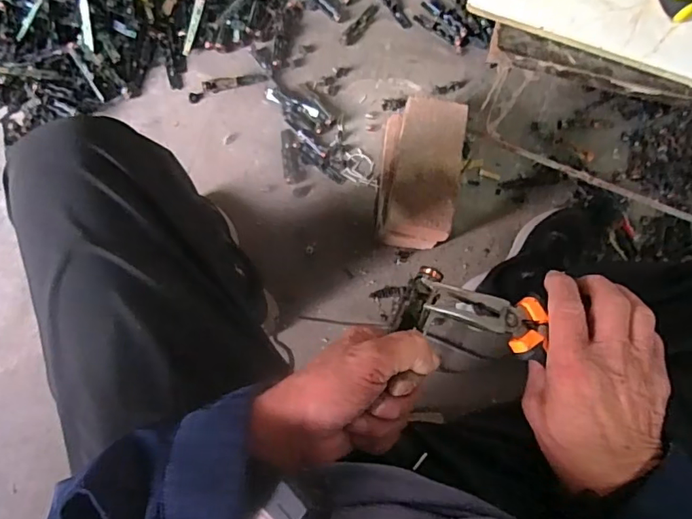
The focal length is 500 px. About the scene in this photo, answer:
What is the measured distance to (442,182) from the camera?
2.518 feet

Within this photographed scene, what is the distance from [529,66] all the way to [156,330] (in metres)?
0.379

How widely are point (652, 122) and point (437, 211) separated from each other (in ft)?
1.421

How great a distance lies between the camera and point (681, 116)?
86.5cm

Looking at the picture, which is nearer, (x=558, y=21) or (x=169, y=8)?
(x=558, y=21)

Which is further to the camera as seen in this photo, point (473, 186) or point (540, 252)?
point (473, 186)

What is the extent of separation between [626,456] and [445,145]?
1.866 ft

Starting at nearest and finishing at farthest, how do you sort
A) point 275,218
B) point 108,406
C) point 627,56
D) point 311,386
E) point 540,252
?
point 311,386 → point 108,406 → point 627,56 → point 540,252 → point 275,218

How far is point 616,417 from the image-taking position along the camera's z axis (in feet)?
0.993

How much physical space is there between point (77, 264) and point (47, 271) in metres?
0.025

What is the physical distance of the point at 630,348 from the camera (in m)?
0.313

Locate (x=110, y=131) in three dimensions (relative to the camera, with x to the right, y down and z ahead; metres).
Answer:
(-0.179, -0.097, 0.389)

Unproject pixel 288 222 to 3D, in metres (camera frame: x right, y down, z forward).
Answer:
(-0.096, -0.061, 0.847)

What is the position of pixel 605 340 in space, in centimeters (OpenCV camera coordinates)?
(16.3, 5.2, 31.5)

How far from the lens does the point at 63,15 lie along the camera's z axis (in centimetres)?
82.1

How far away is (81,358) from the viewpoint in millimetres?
341

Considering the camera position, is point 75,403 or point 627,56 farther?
point 627,56

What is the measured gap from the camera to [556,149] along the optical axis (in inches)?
34.22

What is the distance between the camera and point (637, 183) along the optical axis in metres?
0.855

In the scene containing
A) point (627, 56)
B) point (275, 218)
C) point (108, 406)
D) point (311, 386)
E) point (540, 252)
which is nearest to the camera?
point (311, 386)

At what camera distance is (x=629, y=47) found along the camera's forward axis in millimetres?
434

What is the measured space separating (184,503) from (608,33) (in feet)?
1.569

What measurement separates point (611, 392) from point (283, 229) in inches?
24.34
